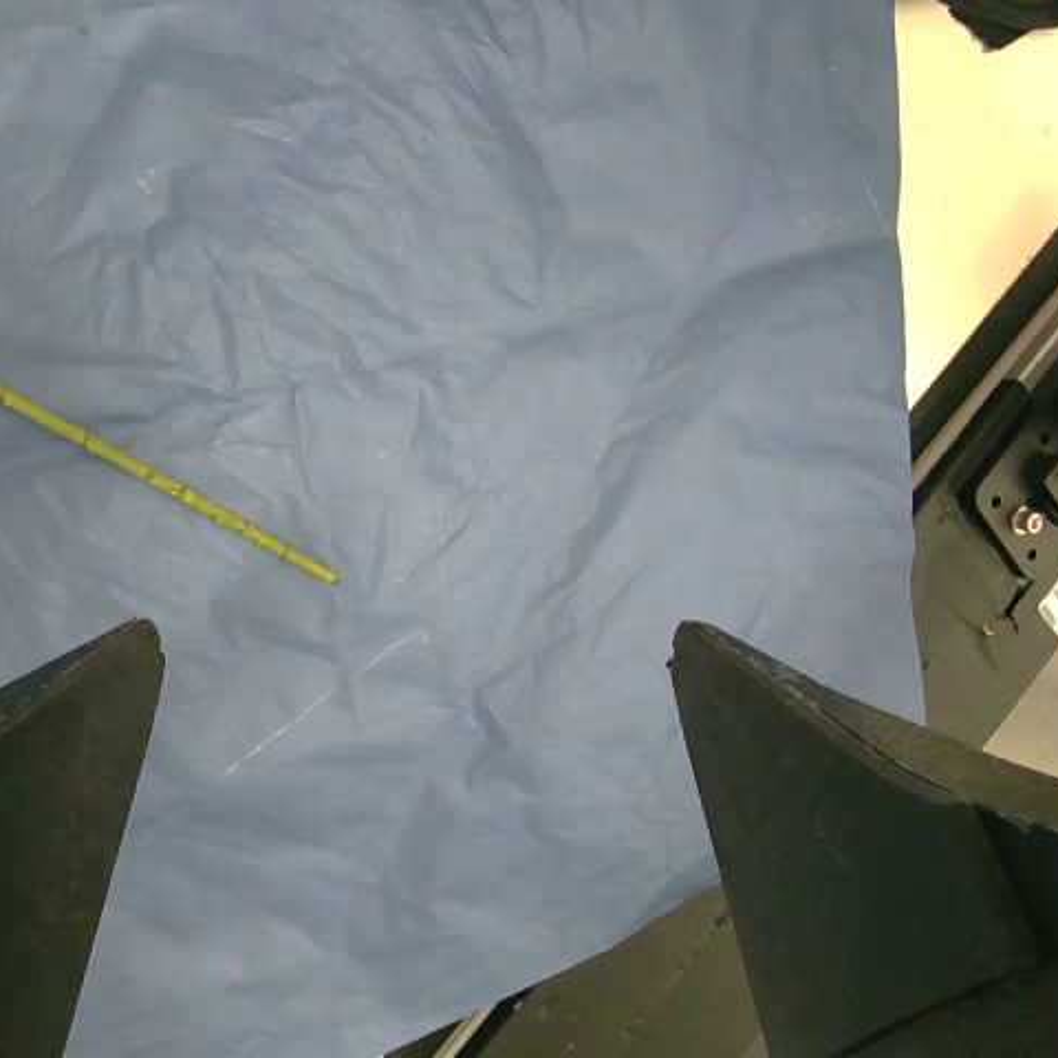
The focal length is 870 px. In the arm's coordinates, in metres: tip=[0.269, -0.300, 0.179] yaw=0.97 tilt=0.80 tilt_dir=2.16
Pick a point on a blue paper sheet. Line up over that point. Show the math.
Blue paper sheet: at (503, 296)
Spot straight below the gripper: (255, 523)
Offset right in the image ≈ 0.093 m
Offset up in the image ≈ 0.080 m
Image right, in the arm's axes = (cos(yaw), sin(yaw)) = (cos(0.97), sin(0.97)) = (0.565, 0.825)
Image up, in the arm's axes = (-sin(yaw), cos(yaw)) = (-0.825, 0.565)
Move = offset right × image right + offset up × image up = 0.093 × (0.565, 0.825) + 0.080 × (-0.825, 0.565) = (-0.013, 0.122) m
New position = tip + move = (0.269, -0.300) + (-0.013, 0.122) = (0.256, -0.178) m
Length of the move = √((-0.013)² + 0.122²) = 0.123 m
Lined up already (within 0.02 m)? 0.123 ≥ 0.02, so no
